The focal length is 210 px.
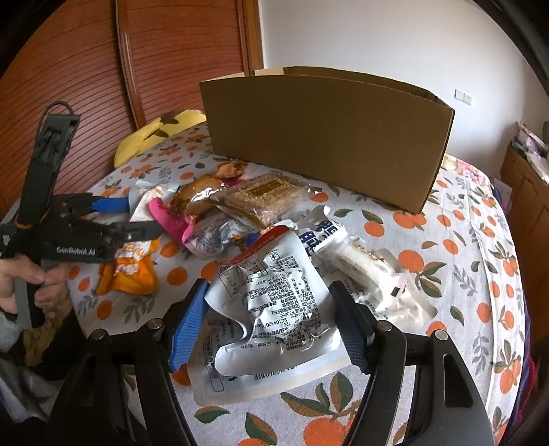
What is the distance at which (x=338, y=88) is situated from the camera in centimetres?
15.2

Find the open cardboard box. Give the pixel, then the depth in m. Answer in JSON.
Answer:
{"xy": [326, 137], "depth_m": 0.196}

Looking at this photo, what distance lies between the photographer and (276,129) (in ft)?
0.731

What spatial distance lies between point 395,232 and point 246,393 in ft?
0.596

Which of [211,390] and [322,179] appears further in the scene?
[322,179]

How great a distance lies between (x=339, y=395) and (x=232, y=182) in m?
0.224

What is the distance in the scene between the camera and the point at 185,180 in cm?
26.8

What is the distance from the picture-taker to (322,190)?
8.98 inches

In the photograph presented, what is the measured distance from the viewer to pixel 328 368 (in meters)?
0.098

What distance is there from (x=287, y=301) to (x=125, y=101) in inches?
35.20

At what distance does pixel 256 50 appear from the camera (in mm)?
1522

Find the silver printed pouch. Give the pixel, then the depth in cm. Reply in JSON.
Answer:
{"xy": [275, 302], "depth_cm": 10.1}

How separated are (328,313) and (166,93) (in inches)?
37.15

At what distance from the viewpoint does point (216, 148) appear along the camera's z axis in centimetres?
30.5

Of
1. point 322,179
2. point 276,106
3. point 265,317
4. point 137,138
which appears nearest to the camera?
point 265,317

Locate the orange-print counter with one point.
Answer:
[480, 274]

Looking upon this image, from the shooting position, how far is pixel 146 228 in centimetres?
17.1

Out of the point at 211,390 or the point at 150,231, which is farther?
the point at 150,231

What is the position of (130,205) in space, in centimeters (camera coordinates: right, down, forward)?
(-16.3, -2.6, 20.9)

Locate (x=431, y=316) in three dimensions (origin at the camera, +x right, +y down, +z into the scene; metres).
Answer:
(0.123, 0.067, 0.113)
